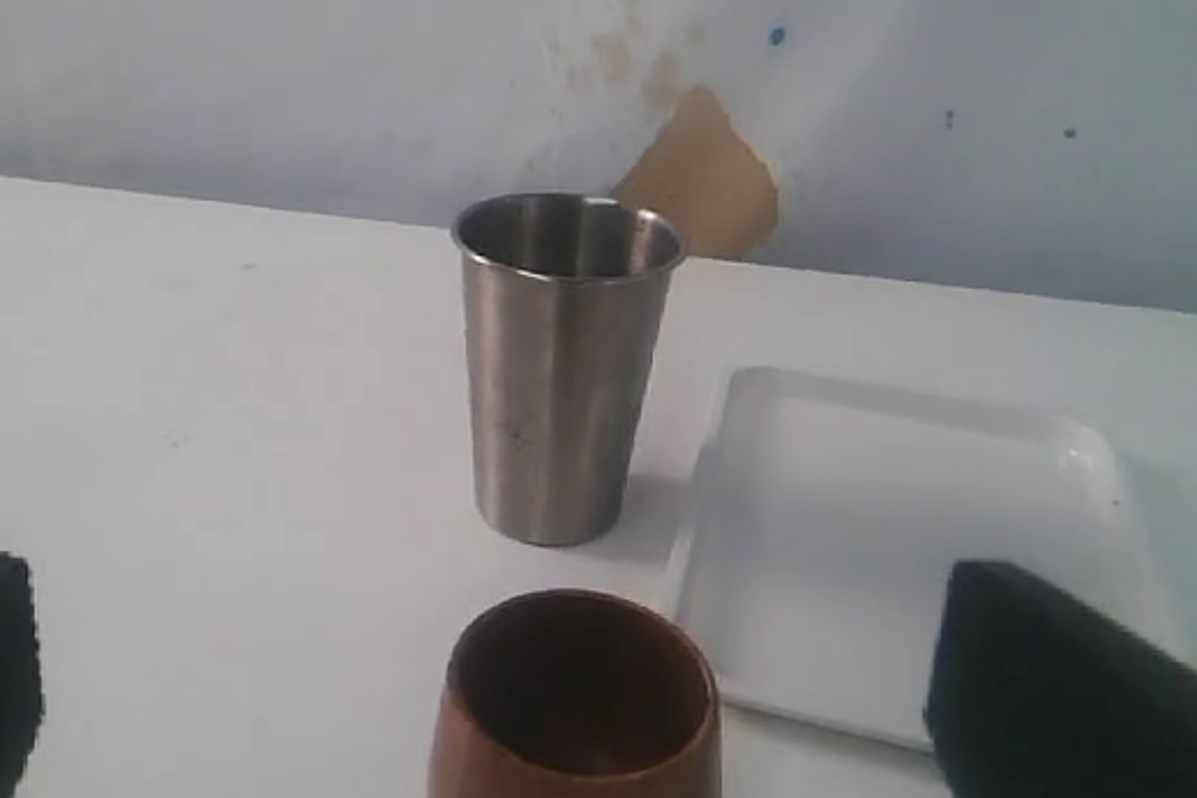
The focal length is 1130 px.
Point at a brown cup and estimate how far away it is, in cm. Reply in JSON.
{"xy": [573, 787], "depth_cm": 23.4}
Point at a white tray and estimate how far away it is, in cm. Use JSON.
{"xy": [838, 494], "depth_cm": 47.7}
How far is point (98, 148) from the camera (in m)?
0.81
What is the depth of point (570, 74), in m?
0.74
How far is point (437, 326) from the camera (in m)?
0.61
